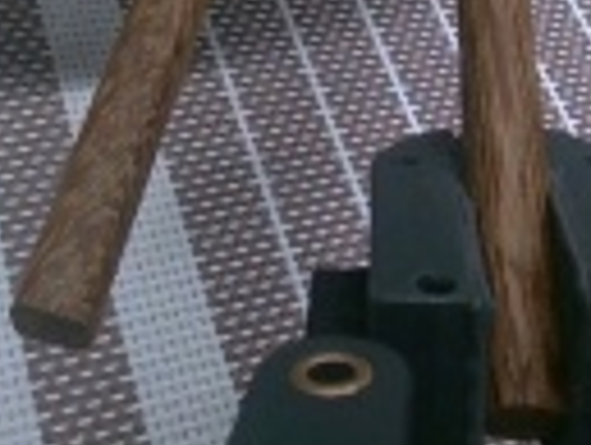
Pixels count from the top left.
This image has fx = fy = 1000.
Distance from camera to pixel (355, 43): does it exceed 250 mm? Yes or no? no
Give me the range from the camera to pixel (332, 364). 73 mm
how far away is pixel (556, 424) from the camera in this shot 81 mm
